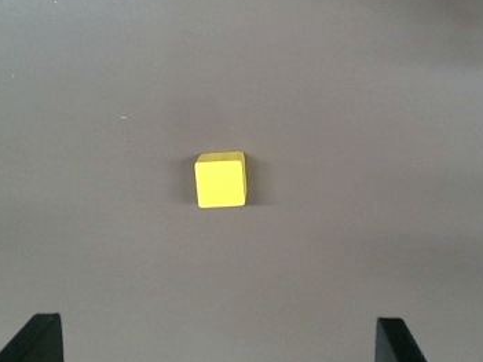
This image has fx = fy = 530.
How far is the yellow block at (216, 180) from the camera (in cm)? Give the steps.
True span ≈ 5.4 cm
Edges: (194, 180), (247, 180)
Span in pixels = 247 − 194 = 53 px
Distance from the camera = focal length × true span / span in pixels = 530 × 5.4 / 53 = 54.0 cm
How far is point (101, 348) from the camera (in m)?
0.65
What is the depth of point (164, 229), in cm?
62.0
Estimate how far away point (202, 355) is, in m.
0.65
